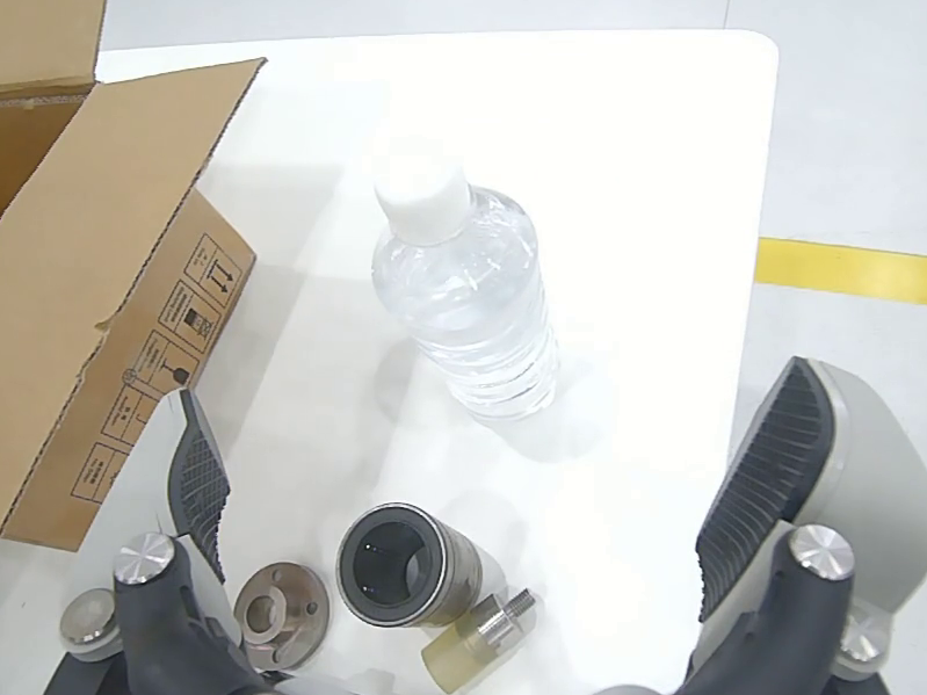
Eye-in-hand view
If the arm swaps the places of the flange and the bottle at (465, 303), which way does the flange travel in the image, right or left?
right
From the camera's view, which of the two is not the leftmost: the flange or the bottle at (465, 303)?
the bottle
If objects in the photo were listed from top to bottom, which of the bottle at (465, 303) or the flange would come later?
the flange
